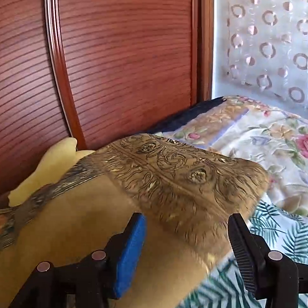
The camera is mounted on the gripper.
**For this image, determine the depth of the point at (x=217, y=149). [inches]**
25.6

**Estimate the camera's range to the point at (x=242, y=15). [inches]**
49.8

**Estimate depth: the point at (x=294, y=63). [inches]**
44.8

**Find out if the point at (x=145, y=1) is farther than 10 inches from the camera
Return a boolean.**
true

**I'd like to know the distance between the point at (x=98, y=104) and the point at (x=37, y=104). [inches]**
9.0

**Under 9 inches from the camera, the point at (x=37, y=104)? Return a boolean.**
false

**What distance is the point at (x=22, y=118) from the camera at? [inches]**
20.6

